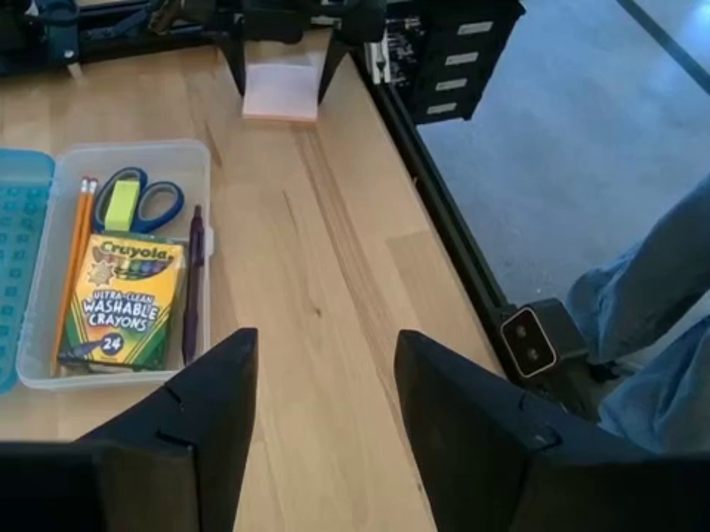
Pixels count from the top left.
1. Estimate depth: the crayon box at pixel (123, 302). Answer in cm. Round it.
35cm
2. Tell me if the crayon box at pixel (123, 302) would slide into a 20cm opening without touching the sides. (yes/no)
Yes
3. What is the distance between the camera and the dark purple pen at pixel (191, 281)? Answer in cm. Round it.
38cm
